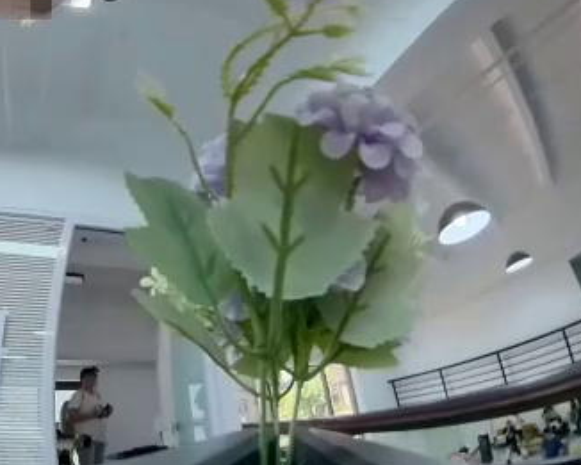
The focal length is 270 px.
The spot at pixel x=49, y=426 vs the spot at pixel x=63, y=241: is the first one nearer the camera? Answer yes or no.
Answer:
yes
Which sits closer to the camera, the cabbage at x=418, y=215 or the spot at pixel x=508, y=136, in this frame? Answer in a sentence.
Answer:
The camera can't see the cabbage from here.
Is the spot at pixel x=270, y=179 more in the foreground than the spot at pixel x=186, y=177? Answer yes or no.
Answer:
yes
